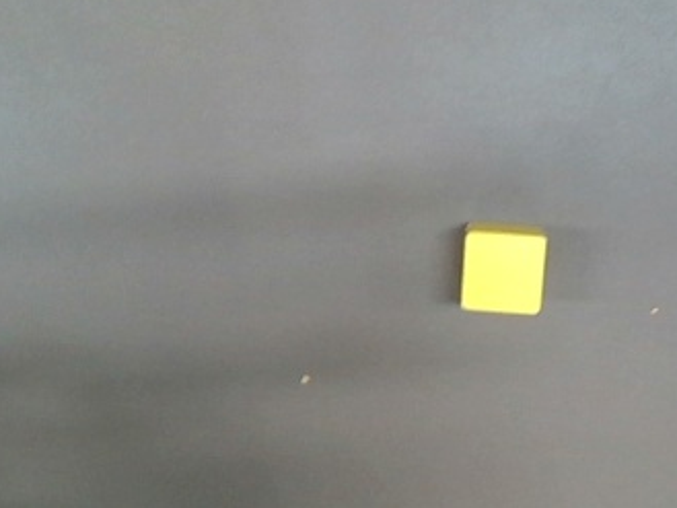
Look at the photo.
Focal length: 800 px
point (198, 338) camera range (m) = 0.571
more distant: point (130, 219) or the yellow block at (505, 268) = point (130, 219)
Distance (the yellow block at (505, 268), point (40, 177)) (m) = 0.317
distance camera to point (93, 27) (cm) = 54.5
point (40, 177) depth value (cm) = 56.9
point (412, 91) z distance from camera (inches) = 20.4
